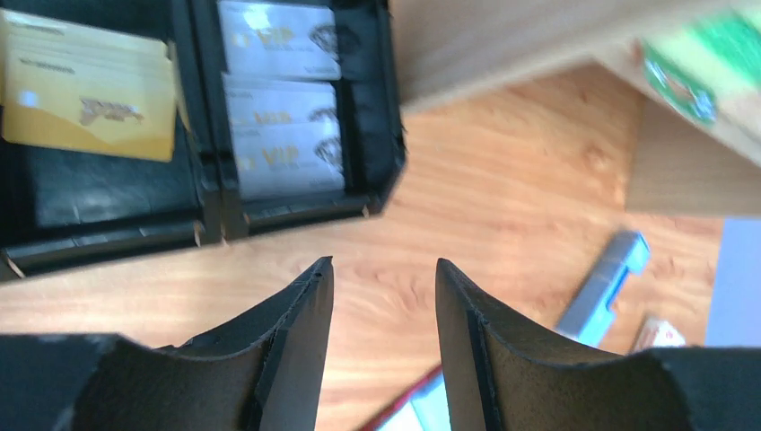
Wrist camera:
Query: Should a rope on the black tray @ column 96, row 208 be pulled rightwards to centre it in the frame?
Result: Yes.
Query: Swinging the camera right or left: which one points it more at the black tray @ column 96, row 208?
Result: Left.
